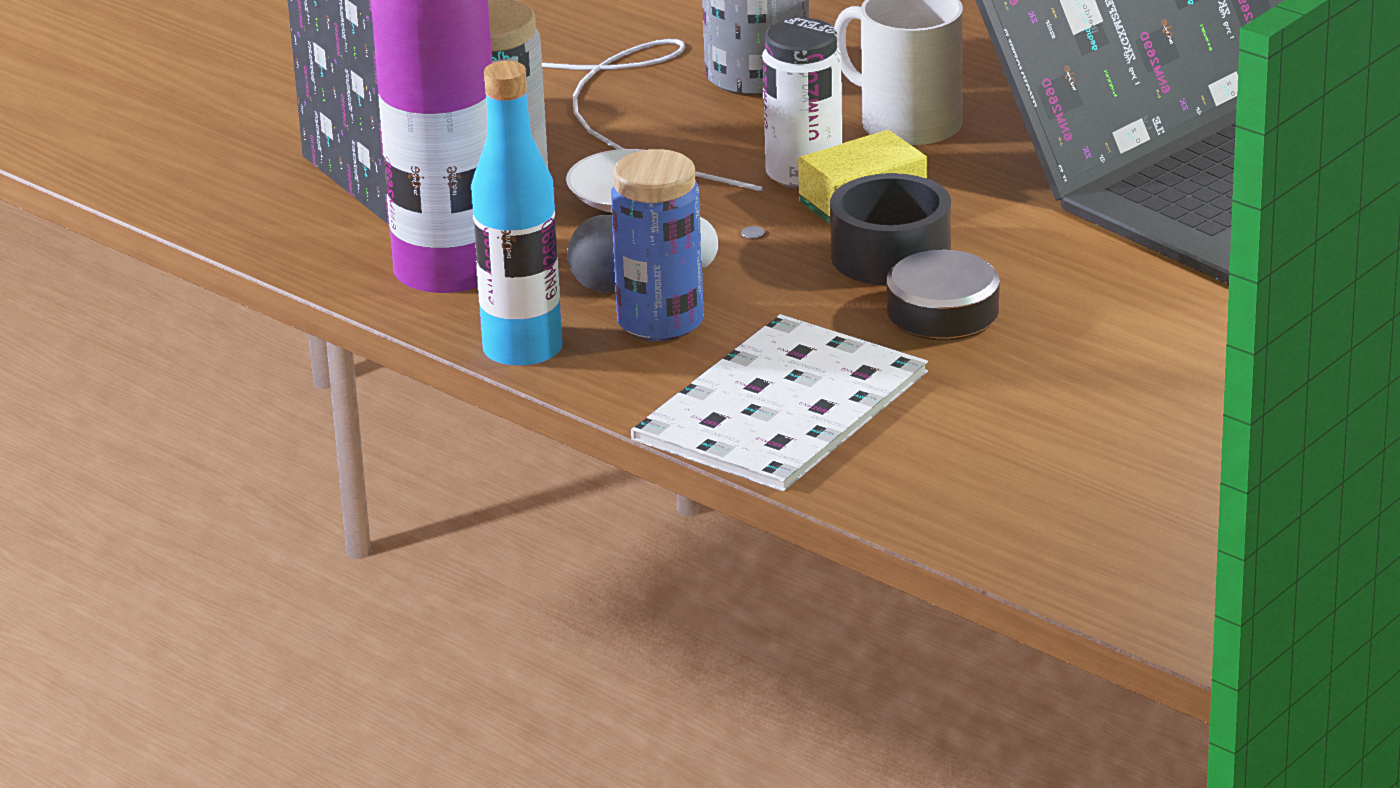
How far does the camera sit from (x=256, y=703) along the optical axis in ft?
13.63

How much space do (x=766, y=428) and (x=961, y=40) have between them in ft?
1.69

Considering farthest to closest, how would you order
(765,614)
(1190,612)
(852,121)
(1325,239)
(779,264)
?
(765,614)
(852,121)
(779,264)
(1190,612)
(1325,239)

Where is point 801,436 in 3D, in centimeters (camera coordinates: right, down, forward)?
(7.3, 3.1, 279.8)

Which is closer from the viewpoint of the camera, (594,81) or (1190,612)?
(1190,612)

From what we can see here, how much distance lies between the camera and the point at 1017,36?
10.117 feet

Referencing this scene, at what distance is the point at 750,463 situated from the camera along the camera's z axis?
2769mm

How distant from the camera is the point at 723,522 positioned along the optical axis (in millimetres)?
4426

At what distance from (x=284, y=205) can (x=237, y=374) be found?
5.321ft

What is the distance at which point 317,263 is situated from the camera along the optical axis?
305.9cm

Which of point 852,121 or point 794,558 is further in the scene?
point 794,558

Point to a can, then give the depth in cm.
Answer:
(942, 294), 291.5 cm

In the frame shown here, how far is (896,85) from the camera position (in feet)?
10.40

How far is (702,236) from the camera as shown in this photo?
3001 mm

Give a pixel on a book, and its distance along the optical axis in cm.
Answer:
[780, 402], 283.9 cm

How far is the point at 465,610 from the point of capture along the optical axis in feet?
14.08

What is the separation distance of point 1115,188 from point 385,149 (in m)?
0.58

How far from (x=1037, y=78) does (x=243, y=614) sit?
1.52m

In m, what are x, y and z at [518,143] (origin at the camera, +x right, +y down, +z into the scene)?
(-0.132, -0.182, 2.836)
